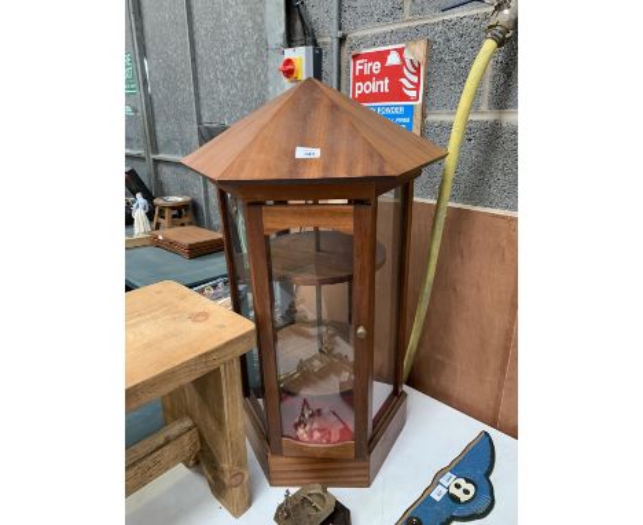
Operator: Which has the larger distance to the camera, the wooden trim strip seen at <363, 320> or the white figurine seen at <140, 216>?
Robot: The farther one is the white figurine.
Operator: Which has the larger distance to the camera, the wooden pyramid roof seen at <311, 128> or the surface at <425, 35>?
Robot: The farther one is the surface at <425, 35>.
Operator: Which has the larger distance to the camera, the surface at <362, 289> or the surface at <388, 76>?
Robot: The farther one is the surface at <388, 76>.
